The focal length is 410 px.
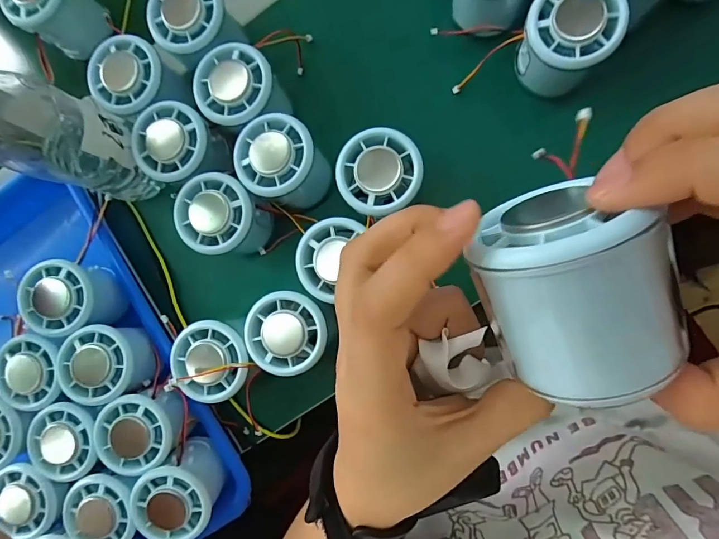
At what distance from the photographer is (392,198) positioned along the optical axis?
0.274 m

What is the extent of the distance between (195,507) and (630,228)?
31.9 centimetres

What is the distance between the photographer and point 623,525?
21.0 centimetres

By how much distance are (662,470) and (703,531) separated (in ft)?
0.145

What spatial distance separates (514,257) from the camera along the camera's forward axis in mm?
121

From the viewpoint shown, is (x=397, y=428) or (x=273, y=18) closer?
(x=397, y=428)

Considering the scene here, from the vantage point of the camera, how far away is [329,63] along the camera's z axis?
1.129 ft

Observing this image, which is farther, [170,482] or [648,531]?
[170,482]

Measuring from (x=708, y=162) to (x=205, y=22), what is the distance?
0.312 meters

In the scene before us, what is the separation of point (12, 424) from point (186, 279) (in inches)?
6.38

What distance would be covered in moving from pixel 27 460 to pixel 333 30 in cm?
40.8

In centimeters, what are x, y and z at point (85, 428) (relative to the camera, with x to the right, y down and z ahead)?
(-20.1, 11.7, 30.3)

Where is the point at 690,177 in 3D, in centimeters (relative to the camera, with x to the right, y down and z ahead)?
(7.8, -2.2, 9.8)

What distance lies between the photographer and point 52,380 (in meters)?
0.310

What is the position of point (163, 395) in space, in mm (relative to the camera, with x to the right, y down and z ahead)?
(-150, 96, 316)

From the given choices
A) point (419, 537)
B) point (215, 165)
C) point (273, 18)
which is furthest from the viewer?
point (273, 18)

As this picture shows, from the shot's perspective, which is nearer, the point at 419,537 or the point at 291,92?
the point at 419,537

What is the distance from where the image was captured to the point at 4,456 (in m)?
0.314

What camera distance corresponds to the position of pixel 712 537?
0.597ft

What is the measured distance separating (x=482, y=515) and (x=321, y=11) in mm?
393

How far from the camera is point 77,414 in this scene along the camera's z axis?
12.03 inches

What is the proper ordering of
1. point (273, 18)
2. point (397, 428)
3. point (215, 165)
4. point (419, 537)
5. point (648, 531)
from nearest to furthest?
point (397, 428), point (648, 531), point (419, 537), point (215, 165), point (273, 18)

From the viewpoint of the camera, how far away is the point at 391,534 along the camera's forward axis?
0.191m
